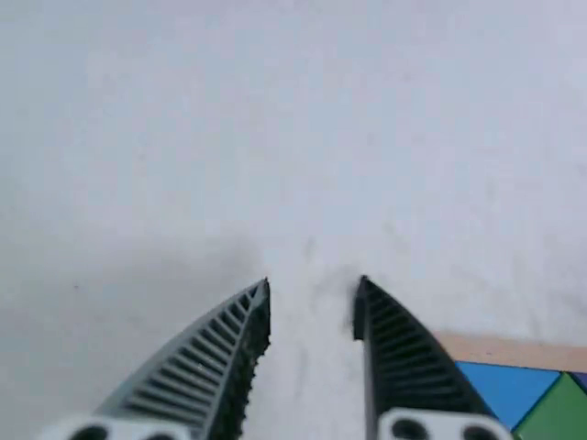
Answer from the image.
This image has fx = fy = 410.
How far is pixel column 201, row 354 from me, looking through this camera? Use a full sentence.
The z-distance from the camera to pixel column 201, row 354 is 9.4 centimeters.

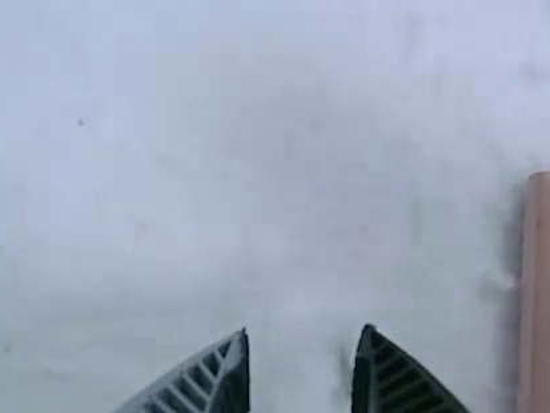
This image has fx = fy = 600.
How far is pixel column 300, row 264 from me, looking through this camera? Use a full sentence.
The z-distance from the camera to pixel column 300, row 264 is 15.5 centimeters.

